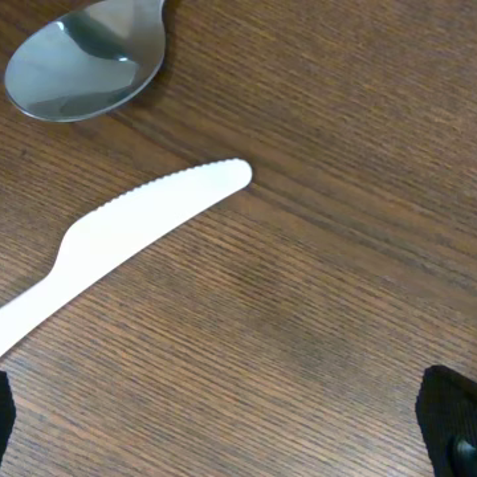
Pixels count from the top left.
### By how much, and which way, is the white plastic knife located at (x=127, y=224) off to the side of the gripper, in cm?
3.3 to the left

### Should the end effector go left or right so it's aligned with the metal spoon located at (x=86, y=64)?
left

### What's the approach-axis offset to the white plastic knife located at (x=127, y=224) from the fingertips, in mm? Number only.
75

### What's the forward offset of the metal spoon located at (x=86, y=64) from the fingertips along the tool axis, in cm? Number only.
10.2

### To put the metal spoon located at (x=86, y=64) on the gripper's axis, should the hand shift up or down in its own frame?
up

